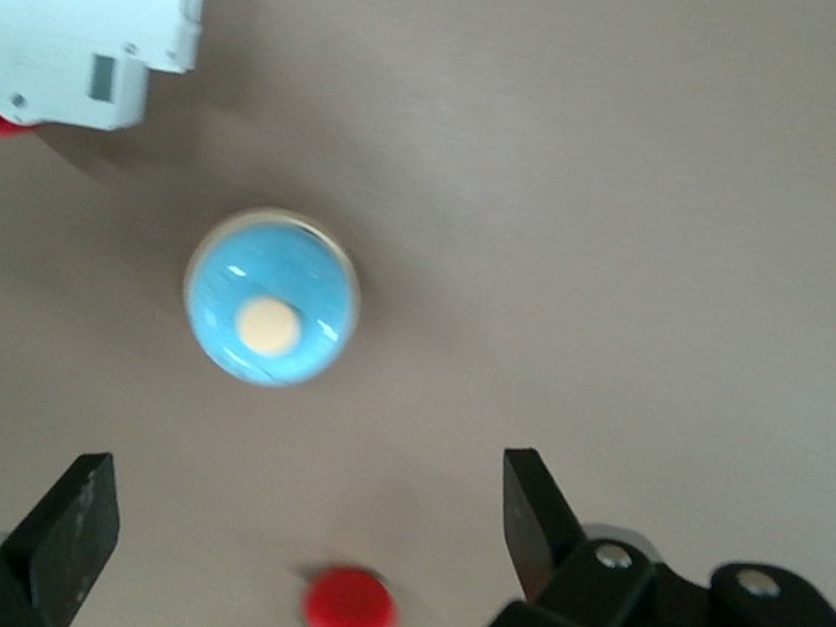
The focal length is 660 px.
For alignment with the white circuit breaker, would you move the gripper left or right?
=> Left
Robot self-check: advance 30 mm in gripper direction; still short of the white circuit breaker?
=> Yes
